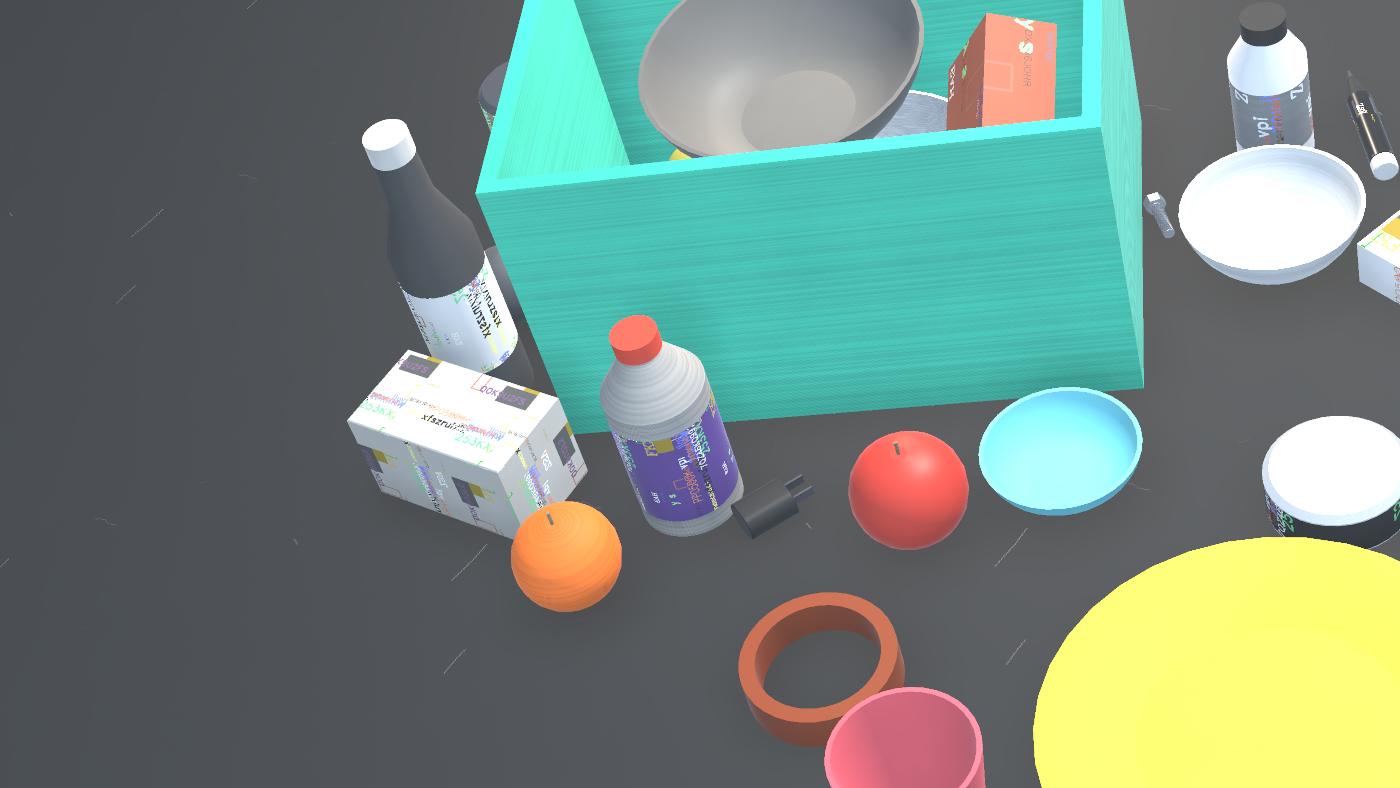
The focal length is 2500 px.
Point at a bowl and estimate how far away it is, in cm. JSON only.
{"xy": [1061, 450], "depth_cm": 156.2}
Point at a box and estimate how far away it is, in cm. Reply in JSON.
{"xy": [467, 443], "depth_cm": 159.4}
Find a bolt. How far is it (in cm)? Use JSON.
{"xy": [1159, 213], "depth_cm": 167.8}
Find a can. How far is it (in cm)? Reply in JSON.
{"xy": [1334, 481], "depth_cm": 145.4}
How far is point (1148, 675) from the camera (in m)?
1.427
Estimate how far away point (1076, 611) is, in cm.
147.8
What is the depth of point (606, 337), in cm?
160.8
